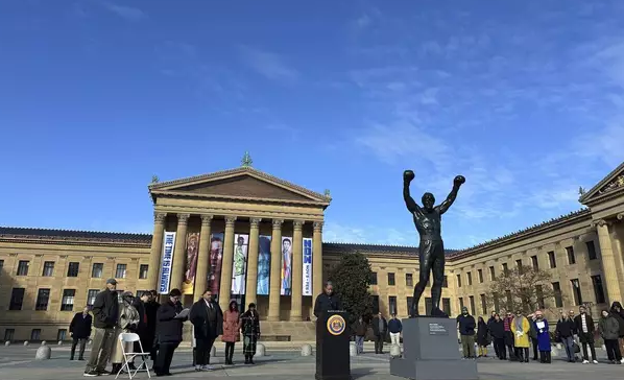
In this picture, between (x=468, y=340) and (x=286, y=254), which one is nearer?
(x=468, y=340)

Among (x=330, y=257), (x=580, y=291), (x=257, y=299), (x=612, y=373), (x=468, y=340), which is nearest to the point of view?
(x=612, y=373)

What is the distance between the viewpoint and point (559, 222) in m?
47.5

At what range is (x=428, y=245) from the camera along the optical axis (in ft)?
37.4

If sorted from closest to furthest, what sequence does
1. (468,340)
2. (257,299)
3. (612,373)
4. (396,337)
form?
(612,373)
(468,340)
(396,337)
(257,299)

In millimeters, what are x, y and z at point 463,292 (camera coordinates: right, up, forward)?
(21514, -14582, 63302)

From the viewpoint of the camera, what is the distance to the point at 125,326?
11999 millimetres

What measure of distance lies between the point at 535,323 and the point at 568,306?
3249 cm

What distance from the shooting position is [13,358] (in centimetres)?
2089

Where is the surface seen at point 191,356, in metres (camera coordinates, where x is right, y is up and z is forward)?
(-6.15, -8.50, 23.00)

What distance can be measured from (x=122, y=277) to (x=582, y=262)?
52699 millimetres

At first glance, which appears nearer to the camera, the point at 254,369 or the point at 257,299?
the point at 254,369

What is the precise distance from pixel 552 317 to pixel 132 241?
166 feet

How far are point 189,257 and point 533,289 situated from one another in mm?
36436

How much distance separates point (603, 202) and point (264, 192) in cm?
3523

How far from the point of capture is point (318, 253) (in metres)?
52.9

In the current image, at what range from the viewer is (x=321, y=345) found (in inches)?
395

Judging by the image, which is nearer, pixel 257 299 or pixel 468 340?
pixel 468 340

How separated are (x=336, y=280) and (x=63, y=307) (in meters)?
32.7

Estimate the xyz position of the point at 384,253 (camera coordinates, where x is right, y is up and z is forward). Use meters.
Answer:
(10.59, -9.24, 65.30)

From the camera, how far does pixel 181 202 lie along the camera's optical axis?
51.5 meters

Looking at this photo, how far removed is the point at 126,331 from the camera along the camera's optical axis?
12.3 metres

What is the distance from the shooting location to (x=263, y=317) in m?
52.9
